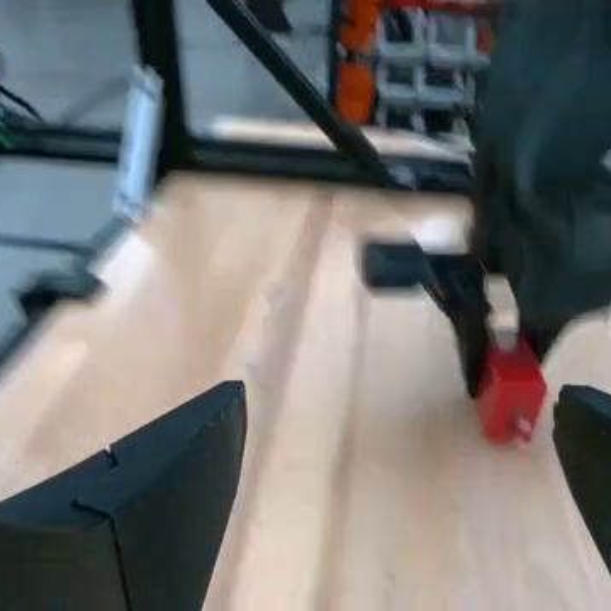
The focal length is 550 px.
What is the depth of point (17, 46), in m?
3.542
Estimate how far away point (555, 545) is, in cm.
27.7
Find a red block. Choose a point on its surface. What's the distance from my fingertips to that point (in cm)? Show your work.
Where the fingertips would meet: pixel (396, 403), depth ≈ 10.9 cm
Red block: pixel (513, 387), depth ≈ 30.7 cm
Ahead = object depth - fingertip depth = 30.7 - 10.9 = 19.8 cm
Right of the fingertips ≈ 8.5 cm
Down from the fingertips ≈ 2.5 cm
Total distance = sqrt(ahead^2 + right^2 + down^2) = sqrt(19.8^2 + 8.5^2 + 2.5^2) = 21.7 cm
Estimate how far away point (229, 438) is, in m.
0.095
